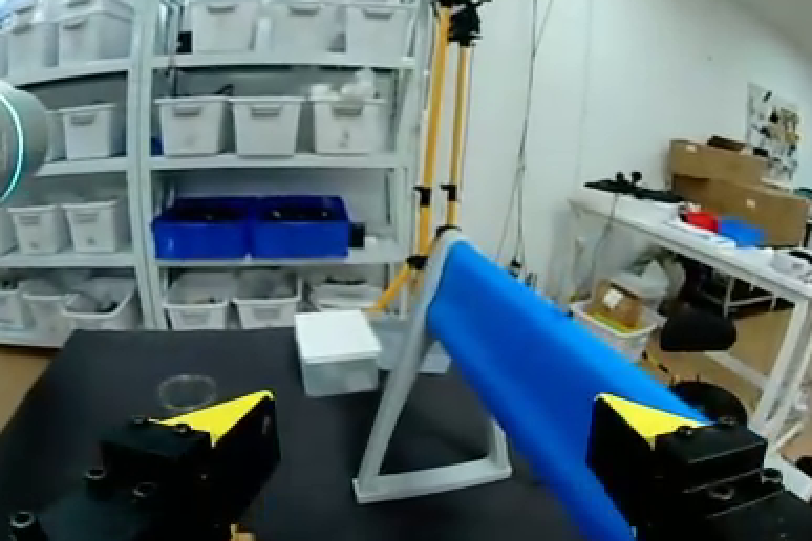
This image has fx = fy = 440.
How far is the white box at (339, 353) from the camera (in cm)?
56.4
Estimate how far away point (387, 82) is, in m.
2.168
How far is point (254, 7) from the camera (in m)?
1.466
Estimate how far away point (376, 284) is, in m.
2.394
